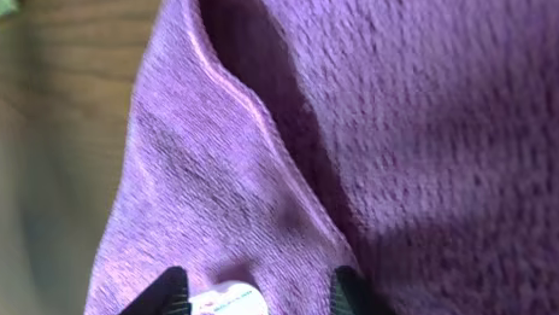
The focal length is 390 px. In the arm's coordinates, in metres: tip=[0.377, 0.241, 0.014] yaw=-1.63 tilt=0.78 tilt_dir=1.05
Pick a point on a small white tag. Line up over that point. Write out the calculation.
Small white tag: pixel (233, 301)
Going straight down, the gripper lands at: (294, 275)
Error right in the picture ≈ -0.020 m
Error up in the picture ≈ -0.013 m
Picture right, in the arm's axes = (cos(yaw), sin(yaw)) = (cos(-1.63), sin(-1.63)) = (-0.059, -0.998)
Picture up, in the arm's axes = (-sin(yaw), cos(yaw)) = (0.998, -0.059)
Move = error right * picture right + error up * picture up = -0.020 * (-0.059, -0.998) + (-0.013) * (0.998, -0.059) = (-0.012, 0.021) m
Target = tip + move = (0.377, 0.241) + (-0.012, 0.021) = (0.365, 0.262) m
Distance to move = sqrt((-0.012)^2 + 0.021^2) = 0.024 m
Already lined up (within 0.02 m)? 0.024 >= 0.02, so no
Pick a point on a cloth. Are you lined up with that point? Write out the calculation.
Cloth: pixel (386, 122)
Going straight down, the gripper lands at: (294, 275)
Error right in the picture ≈ 0.022 m
Error up in the picture ≈ 0.042 m
Picture right, in the arm's axes = (cos(yaw), sin(yaw)) = (cos(-1.63), sin(-1.63)) = (-0.059, -0.998)
Picture up, in the arm's axes = (-sin(yaw), cos(yaw)) = (0.998, -0.059)
Move = error right * picture right + error up * picture up = 0.022 * (-0.059, -0.998) + 0.042 * (0.998, -0.059) = (0.041, -0.024) m
Target = tip + move = (0.377, 0.241) + (0.041, -0.024) = (0.418, 0.217) m
Distance to move = sqrt(0.041^2 + (-0.024)^2) = 0.048 m
Lined up (within 0.02 m)? 0.048 >= 0.02, so no
